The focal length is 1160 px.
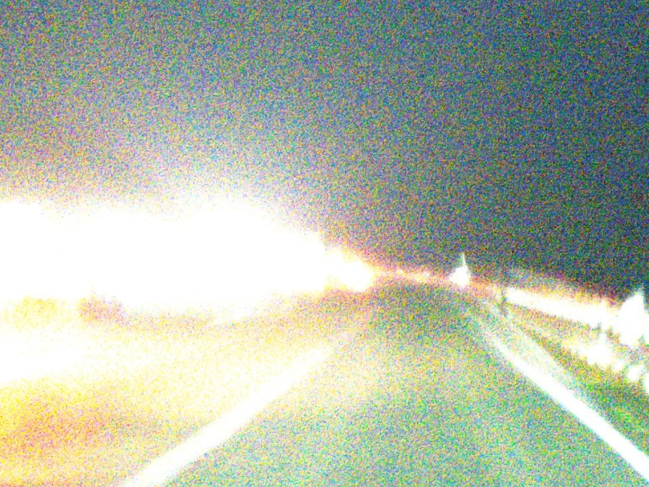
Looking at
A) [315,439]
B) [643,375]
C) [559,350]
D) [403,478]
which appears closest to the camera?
[403,478]

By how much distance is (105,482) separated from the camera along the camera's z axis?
8.20 meters

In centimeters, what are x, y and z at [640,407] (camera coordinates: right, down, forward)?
(369, 183, 1325)

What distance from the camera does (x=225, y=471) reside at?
341 inches

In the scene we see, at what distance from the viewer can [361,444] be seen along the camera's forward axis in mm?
10070

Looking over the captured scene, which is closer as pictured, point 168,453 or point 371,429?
point 168,453

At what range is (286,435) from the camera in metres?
10.4

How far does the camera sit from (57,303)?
24.9m

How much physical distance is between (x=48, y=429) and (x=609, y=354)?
11.6m

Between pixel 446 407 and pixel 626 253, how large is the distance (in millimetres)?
4380

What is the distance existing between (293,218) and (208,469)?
69807mm

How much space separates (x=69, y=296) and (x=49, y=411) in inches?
509

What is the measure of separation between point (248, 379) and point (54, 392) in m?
2.92

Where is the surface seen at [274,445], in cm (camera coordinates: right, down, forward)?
(-43, 164, 990)

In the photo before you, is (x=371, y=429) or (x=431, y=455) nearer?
(x=431, y=455)

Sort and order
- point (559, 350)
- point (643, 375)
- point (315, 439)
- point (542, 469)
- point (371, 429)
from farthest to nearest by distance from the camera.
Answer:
point (559, 350) > point (643, 375) > point (371, 429) > point (315, 439) > point (542, 469)

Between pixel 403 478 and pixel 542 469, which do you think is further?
pixel 542 469

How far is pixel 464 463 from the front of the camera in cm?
930

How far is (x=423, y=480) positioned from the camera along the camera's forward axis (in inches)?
333

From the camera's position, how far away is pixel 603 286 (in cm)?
1613

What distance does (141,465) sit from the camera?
8.88 metres

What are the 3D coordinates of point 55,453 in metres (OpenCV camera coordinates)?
(-2.13, 1.60, 9.36)

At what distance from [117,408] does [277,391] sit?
2.44 m
